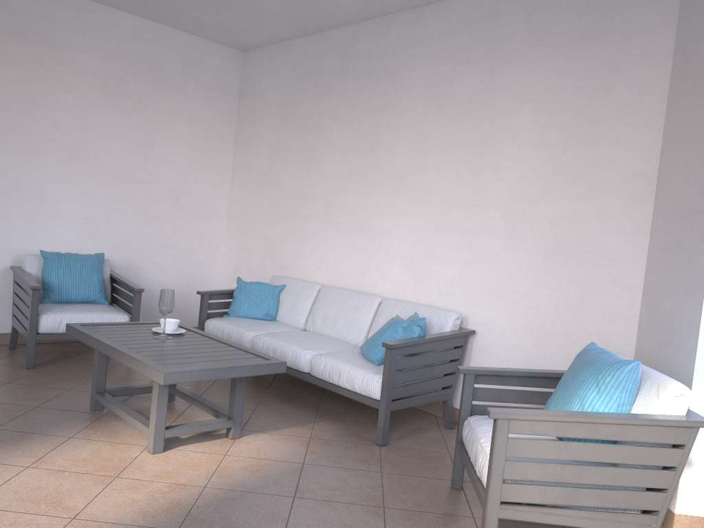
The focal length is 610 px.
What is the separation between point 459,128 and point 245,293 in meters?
2.17

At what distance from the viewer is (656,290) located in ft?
10.2

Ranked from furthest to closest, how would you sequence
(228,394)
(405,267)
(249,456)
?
(405,267) → (228,394) → (249,456)

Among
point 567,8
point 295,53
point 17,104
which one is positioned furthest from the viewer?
point 295,53

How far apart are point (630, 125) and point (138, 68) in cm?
414

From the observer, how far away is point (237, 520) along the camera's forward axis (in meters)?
2.45

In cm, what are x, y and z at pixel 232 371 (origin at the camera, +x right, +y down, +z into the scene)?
(-59, 53, 302)

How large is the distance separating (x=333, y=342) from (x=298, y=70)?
260 centimetres

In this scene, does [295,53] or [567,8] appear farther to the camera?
[295,53]

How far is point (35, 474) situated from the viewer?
267 centimetres

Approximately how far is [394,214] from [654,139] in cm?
187

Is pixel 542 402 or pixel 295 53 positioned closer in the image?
pixel 542 402

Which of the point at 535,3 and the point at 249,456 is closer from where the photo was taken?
the point at 249,456

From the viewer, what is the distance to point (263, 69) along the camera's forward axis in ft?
19.3

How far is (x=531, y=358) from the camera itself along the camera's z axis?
372 cm

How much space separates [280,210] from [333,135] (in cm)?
91

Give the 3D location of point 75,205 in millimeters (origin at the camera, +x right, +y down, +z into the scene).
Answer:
(-2353, -495, 5198)

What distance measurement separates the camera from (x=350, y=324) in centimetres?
444

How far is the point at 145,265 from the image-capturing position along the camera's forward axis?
568 centimetres

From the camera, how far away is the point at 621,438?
7.30 feet

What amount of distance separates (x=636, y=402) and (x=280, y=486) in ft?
5.18

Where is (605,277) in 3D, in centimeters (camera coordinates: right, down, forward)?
(142, 8, 341)

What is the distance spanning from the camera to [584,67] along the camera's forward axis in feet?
11.6
